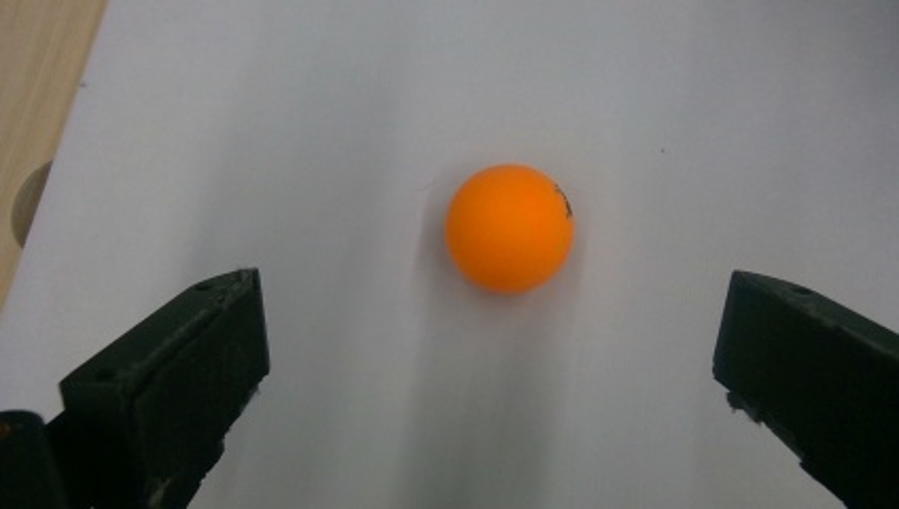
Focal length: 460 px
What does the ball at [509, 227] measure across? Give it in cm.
3.9
